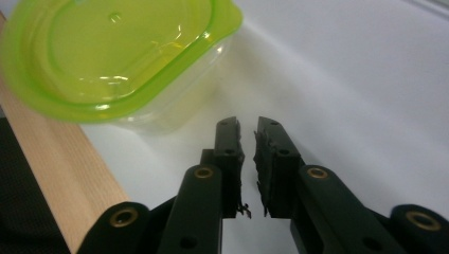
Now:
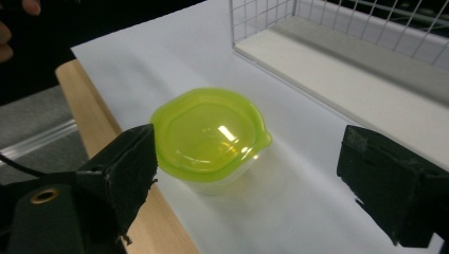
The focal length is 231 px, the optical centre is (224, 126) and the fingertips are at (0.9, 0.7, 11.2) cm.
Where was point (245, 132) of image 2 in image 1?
[191, 9]
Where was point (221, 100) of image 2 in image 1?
out of view
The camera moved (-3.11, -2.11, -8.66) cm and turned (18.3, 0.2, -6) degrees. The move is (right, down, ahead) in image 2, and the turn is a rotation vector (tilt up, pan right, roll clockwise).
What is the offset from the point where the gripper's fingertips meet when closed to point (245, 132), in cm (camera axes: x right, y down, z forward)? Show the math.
In image 1: (191, 9)
Lens distortion: small
With the camera's turn undone = (191, 9) rotated by (-18.3, -0.2, 6) degrees = (201, 89)
Shift in x = 201 - 245 = -44 px
Pixels from centre = 201 - 224 = -23 px
Depth = (focal length * move right - pixels from centre * move ahead) / shift = (231 * (-3.11) - (-23) * (-8.66)) / (-44) = (-718.41 - 199.18) / (-44) = -917.59 / (-44) = 20.9 cm
Right of the camera = (x - centre x) * depth / focal length = (245 - 224) * 20.9 / 231 = 1.9 cm
Down from the camera = (y - centre y) * depth / focal length = (132 - 126) * 20.9 / 231 = 0.5 cm
Offset = (right, down, depth) - fingertips = (1.9, 0.5, 20.9) - (0.9, 0.7, 11.2) = (1.0, -0.2, 9.7) cm
Between the fingers? no
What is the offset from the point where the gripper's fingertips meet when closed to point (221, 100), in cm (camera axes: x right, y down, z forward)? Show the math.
In image 1: out of view, so can't triangulate
Depth ≈ 23.2 cm
Right of the camera = (x - centre x) * depth / focal length = (221 - 224) * 23.2 / 231 = -0.3 cm
Down from the camera = (y - centre y) * depth / focal length = (100 - 126) * 23.2 / 231 = -2.6 cm
Offset = (right, down, depth) - fingertips = (-0.3, -2.6, 23.2) - (0.9, 0.7, 11.2) = (-1.2, -3.3, 12.0) cm
Between the fingers? no
